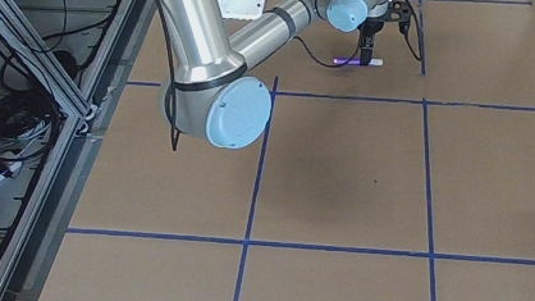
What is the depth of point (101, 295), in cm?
96.1
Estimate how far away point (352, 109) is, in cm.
122.6
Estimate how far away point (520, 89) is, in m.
1.268
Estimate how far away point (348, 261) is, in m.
1.001
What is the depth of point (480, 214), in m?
1.061
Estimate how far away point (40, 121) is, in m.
2.034
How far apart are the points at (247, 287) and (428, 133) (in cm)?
55.4
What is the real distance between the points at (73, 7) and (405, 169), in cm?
216.3
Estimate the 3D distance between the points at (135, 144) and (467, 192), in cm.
80.9
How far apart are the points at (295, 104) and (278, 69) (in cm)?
12.8
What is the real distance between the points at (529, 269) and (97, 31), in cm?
225.1
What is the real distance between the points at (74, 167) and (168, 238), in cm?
130.8
